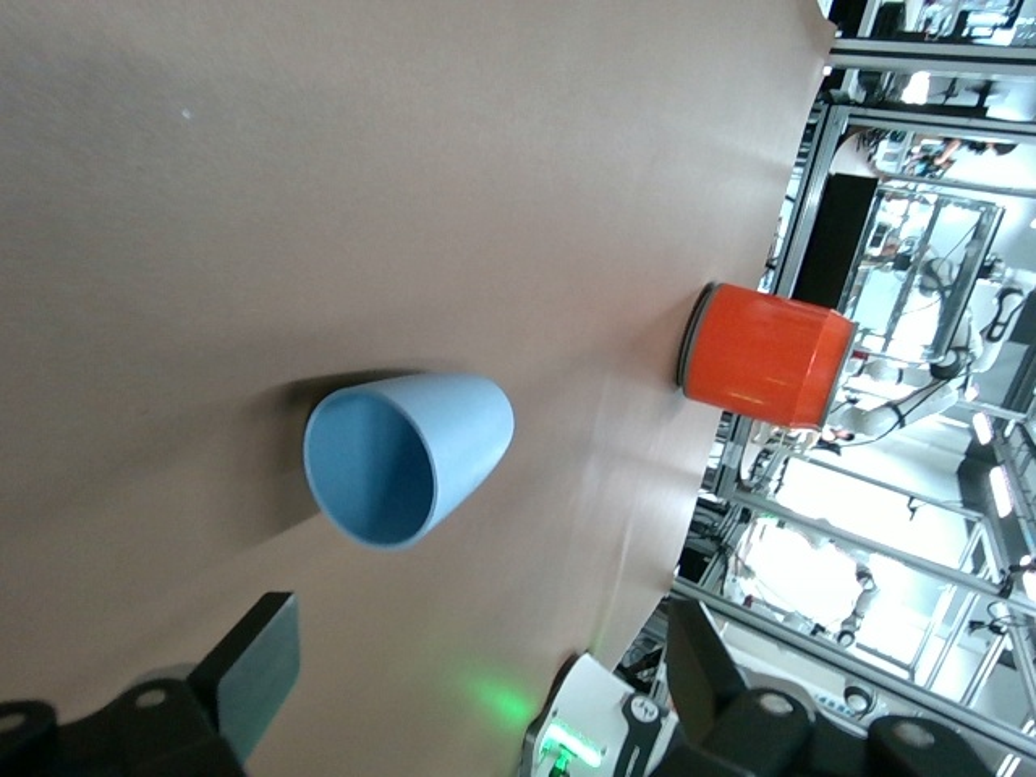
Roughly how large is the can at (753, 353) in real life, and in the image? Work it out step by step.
Physical size ~ 20.5 cm
Edge pixels: (683, 335), (839, 377)
Size in pixels = sqrt((839 - 683)**2 + (377 - 335)**2) = 162 px
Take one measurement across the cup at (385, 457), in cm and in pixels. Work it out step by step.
Physical size ~ 10.1 cm
Edge pixels: (327, 516), (469, 374)
Size in pixels = sqrt((469 - 327)**2 + (516 - 374)**2) = 201 px
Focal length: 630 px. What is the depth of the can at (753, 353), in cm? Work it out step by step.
Depth = focal length * physical size / size in pixels = 630 * 20.5 / 162 = 79.7 cm
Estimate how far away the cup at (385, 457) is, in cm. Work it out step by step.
Depth = focal length * physical size / size in pixels = 630 * 10.1 / 201 = 31.7 cm
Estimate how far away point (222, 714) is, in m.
0.116
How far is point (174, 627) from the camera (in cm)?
26.8
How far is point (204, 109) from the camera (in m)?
0.212
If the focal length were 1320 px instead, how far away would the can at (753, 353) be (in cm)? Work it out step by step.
Depth = focal length * physical size / size in pixels = 1320 * 20.5 / 162 = 167.0 cm
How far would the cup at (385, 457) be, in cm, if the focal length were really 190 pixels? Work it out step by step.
Depth = focal length * physical size / size in pixels = 190 * 10.1 / 201 = 9.5 cm
